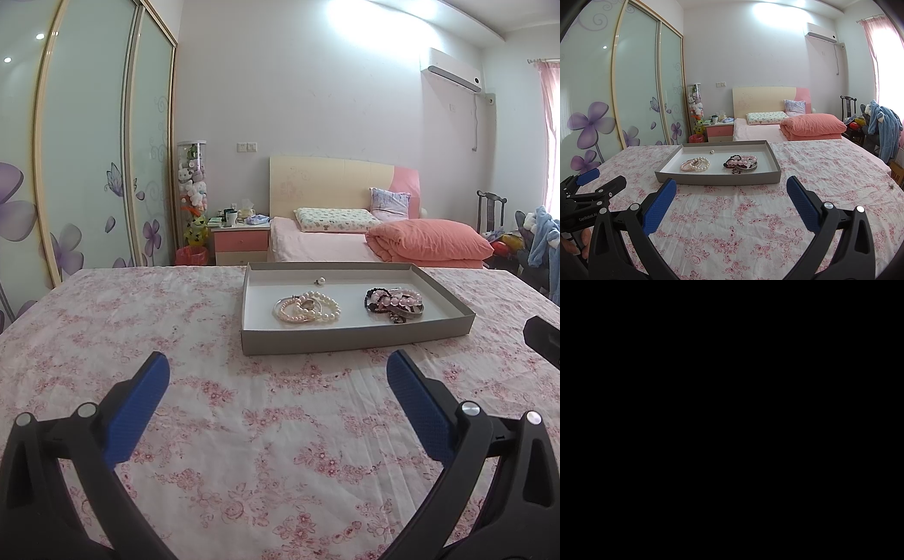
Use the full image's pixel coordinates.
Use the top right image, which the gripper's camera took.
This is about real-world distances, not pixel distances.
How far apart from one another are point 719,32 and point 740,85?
1177 millimetres

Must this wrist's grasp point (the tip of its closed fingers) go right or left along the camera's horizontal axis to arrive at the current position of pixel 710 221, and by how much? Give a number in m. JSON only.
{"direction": "left", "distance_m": 0.040}

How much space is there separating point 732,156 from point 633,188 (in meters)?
0.324

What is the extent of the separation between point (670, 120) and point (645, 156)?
143.4 centimetres

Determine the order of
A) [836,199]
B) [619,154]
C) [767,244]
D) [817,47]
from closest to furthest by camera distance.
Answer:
[767,244] < [836,199] < [619,154] < [817,47]

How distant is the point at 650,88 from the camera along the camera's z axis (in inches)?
50.81

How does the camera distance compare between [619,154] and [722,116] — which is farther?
[722,116]

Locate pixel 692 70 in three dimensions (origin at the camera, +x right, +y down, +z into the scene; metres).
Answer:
(-0.728, -1.282, 2.160)

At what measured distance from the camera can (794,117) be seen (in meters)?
1.375

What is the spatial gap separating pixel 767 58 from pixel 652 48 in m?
1.883

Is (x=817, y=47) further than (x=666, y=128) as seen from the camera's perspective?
Yes

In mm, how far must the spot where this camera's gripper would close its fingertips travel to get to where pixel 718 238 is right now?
131

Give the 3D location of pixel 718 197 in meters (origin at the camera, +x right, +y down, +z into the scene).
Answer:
(-0.028, 0.124, 0.265)

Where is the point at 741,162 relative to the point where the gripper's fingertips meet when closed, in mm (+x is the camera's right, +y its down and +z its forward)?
(25, 23, 223)

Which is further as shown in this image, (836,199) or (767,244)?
(836,199)

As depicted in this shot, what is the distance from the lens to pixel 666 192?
8.5cm

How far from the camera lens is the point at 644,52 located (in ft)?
3.403

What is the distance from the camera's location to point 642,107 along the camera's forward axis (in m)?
1.168

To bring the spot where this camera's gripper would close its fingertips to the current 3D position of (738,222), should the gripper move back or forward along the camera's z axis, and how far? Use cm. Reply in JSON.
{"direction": "forward", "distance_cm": 7.1}

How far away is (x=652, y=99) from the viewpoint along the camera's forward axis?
4.407 ft

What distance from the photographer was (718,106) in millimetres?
2366

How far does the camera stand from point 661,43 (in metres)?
1.297

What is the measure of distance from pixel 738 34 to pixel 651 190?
2654mm

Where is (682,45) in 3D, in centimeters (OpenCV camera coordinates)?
(-95.4, -180.7, 194.8)

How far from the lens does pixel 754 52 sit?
2.004 meters

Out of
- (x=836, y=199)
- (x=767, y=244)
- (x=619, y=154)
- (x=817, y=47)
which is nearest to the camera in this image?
(x=767, y=244)

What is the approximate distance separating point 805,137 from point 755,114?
3.669 ft
